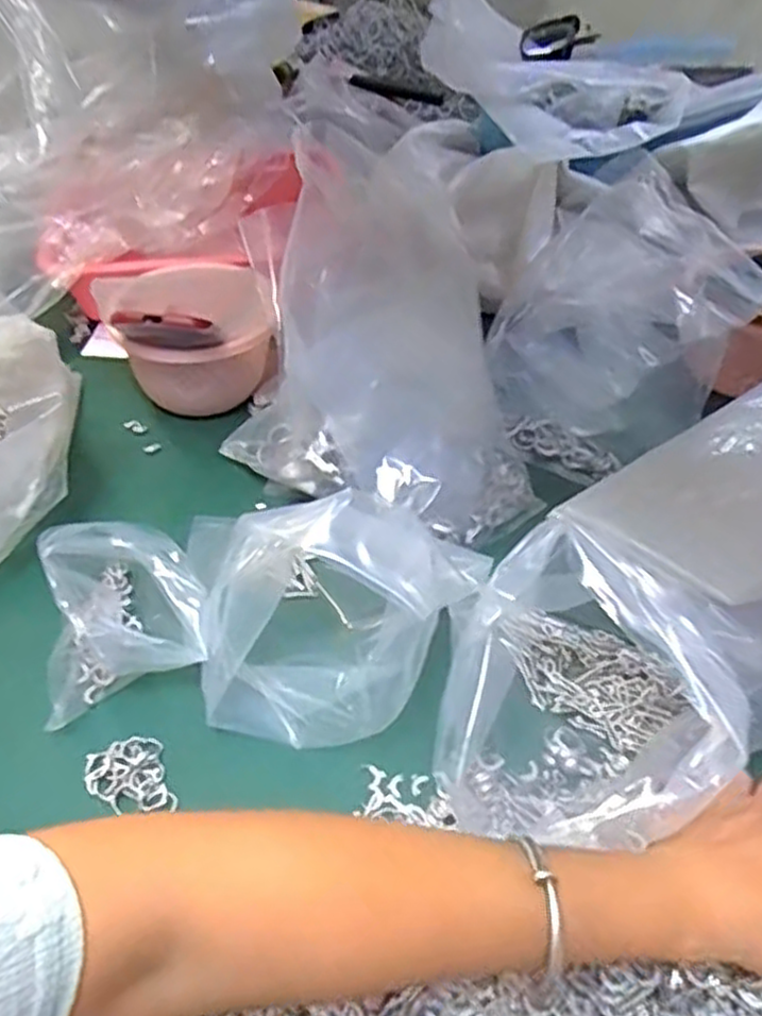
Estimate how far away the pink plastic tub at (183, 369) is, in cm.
66.7
